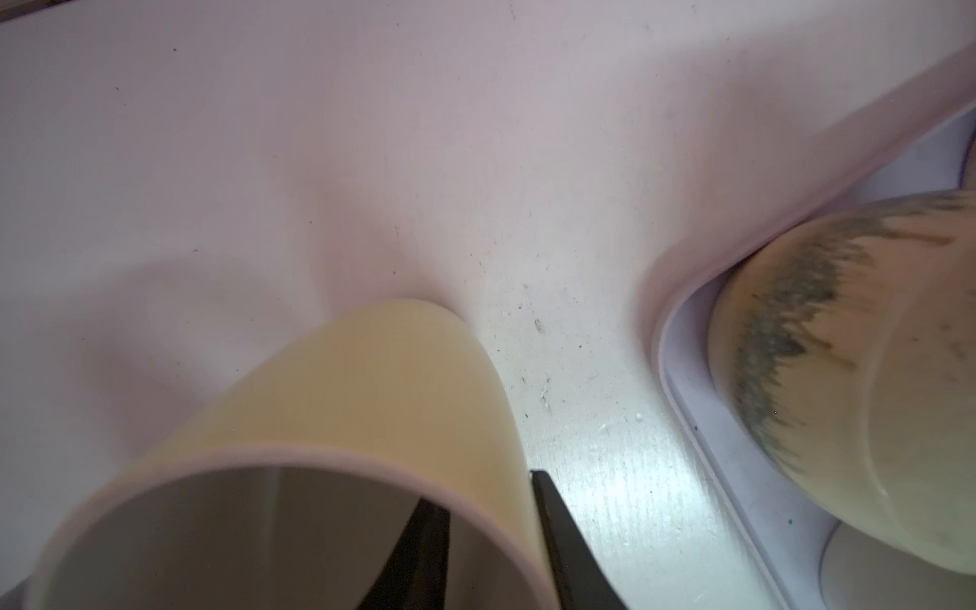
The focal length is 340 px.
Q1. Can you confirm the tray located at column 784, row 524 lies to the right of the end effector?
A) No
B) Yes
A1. B)

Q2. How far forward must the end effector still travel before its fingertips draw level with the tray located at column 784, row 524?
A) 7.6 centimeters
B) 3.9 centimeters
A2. B)

